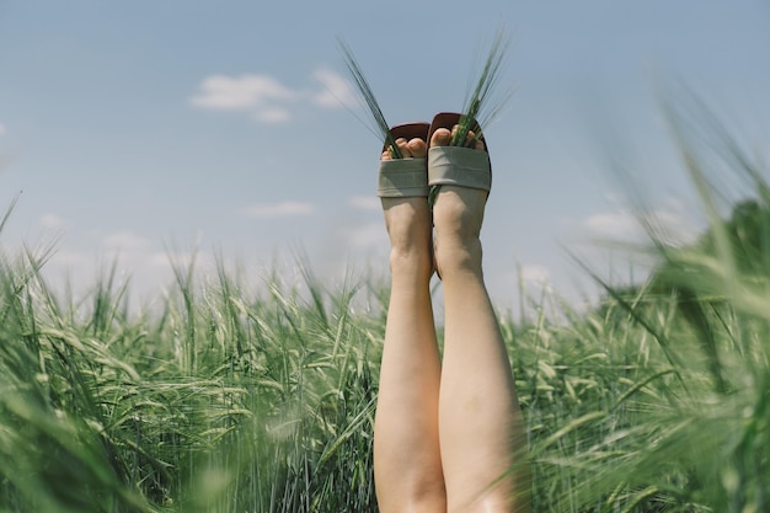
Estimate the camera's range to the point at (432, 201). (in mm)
About 1839 mm from the camera.
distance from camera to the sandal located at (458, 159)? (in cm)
It's roughly 181.2 cm from the lens.
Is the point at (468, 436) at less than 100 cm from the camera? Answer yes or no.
No.
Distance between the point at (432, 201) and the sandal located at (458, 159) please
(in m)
Around 0.071 m.
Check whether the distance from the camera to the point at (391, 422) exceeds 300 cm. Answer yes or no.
No.
